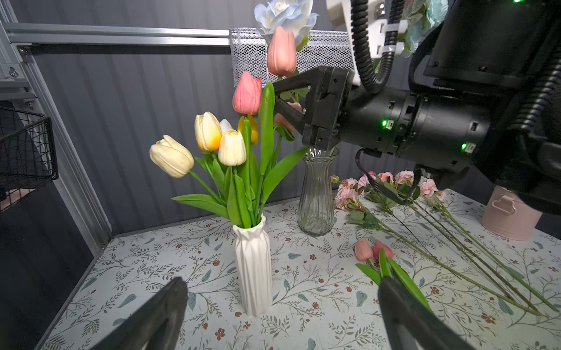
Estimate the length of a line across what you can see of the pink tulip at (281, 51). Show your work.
Actual span ≈ 3.2 cm
Opposite edges: (267, 51), (295, 51)
Span in the image = 295 − 267 = 28 px
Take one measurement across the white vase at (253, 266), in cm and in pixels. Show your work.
Actual span ≈ 5.5 cm
Opposite edges: (237, 268), (271, 265)
Span in the image = √((271 − 237)² + (268 − 265)²) = 34 px
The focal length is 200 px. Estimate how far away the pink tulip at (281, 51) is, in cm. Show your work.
Depth = focal length × actual span ÷ span in the image = 200 × 3.2 ÷ 28 = 22.9 cm
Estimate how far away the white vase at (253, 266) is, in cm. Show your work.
Depth = focal length × actual span ÷ span in the image = 200 × 5.5 ÷ 34 = 32.4 cm
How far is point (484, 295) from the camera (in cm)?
37.2
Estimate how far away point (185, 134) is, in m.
0.541
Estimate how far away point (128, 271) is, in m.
0.448
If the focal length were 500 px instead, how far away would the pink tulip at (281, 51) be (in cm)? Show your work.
Depth = focal length × actual span ÷ span in the image = 500 × 3.2 ÷ 28 = 57.1 cm
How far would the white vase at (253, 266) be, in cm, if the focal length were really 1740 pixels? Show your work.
Depth = focal length × actual span ÷ span in the image = 1740 × 5.5 ÷ 34 = 281.5 cm
